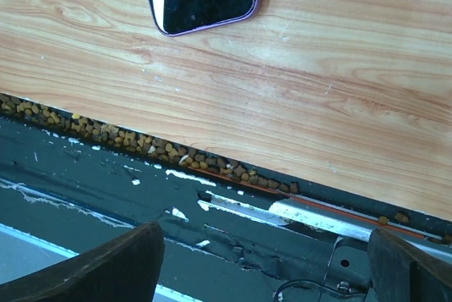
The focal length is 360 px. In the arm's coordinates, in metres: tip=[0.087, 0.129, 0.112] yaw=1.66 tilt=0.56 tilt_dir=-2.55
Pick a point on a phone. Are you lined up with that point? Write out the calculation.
Phone: pixel (191, 8)
Spot straight below the gripper: (315, 156)
Gap right in the image ≈ -0.074 m
Gap up in the image ≈ 0.089 m
Image right, in the arm's axes = (cos(yaw), sin(yaw)) = (cos(1.66), sin(1.66)) = (-0.089, 0.996)
Image up, in the arm's axes = (-sin(yaw), cos(yaw)) = (-0.996, -0.089)
Move = gap right × image right + gap up × image up = -0.074 × (-0.089, 0.996) + 0.089 × (-0.996, -0.089) = (-0.082, -0.082) m
Goal = tip + move = (0.087, 0.129) + (-0.082, -0.082) = (0.005, 0.047) m
Distance to move = √((-0.082)² + (-0.082)²) = 0.116 m
Lined up (within 0.02 m)? 0.116 ≥ 0.02, so no
